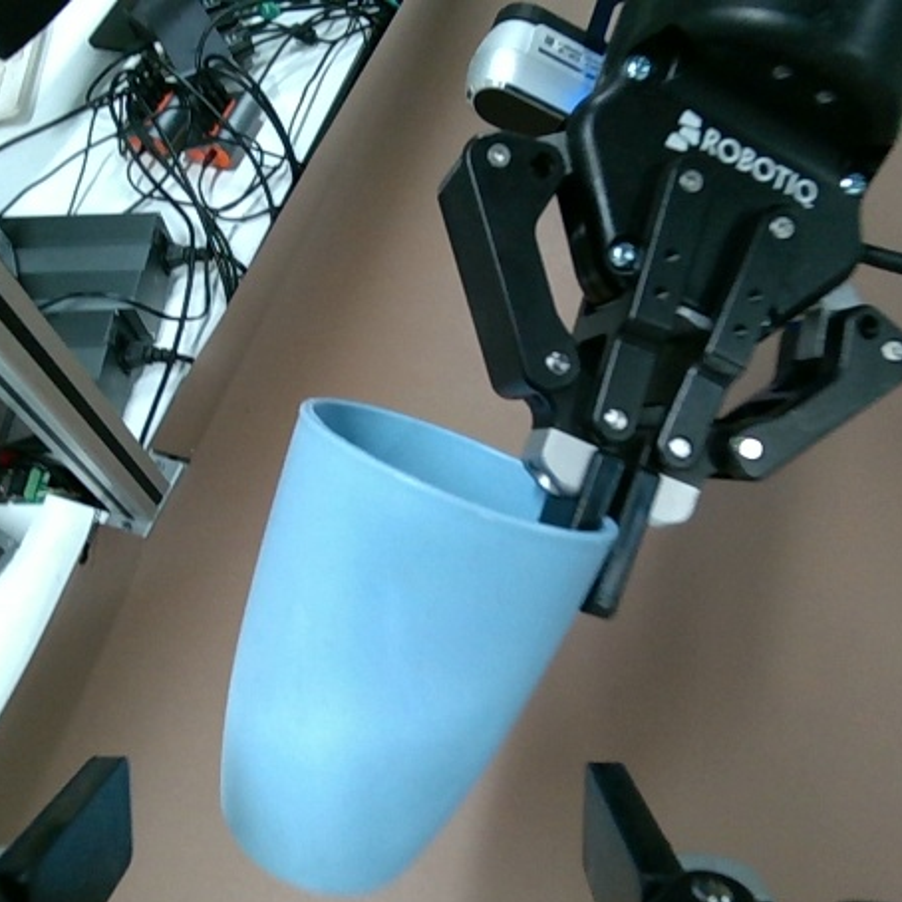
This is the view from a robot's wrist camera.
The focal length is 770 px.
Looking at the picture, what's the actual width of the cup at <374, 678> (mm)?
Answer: approximately 78 mm
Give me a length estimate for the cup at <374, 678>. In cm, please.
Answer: approximately 13.6 cm
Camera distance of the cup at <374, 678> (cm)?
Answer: approximately 18.8 cm
